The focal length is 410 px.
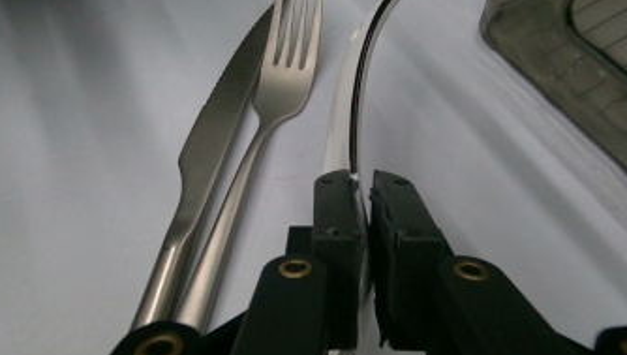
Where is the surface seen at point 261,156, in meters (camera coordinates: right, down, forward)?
(-0.020, -0.008, 0.158)

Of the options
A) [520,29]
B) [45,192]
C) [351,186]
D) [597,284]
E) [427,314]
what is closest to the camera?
[427,314]

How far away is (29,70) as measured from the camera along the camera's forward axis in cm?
19.5

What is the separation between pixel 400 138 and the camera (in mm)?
154

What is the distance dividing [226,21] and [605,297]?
18.4cm

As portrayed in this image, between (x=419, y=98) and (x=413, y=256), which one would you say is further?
(x=419, y=98)

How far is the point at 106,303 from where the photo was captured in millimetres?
142

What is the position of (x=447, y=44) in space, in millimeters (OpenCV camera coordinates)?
(56, -56, 170)

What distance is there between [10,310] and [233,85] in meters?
0.117

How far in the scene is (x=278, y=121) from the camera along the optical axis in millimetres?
163

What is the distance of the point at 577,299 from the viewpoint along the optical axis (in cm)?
12.3

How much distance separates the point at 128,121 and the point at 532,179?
0.526ft

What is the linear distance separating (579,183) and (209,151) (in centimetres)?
13.4

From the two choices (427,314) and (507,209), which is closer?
(427,314)

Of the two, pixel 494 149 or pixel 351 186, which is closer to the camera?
pixel 351 186

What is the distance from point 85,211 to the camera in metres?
0.158

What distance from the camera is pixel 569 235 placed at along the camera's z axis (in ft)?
0.430

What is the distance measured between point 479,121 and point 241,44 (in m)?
0.107

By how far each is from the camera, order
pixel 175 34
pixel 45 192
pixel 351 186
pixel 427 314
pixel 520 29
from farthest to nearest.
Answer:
pixel 175 34 > pixel 45 192 > pixel 520 29 > pixel 351 186 > pixel 427 314

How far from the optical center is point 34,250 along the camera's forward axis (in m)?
0.154

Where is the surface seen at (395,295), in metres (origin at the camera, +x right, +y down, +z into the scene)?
(0.015, 0.021, 0.073)

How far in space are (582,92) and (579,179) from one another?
0.029 metres

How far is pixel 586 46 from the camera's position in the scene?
12.3 centimetres
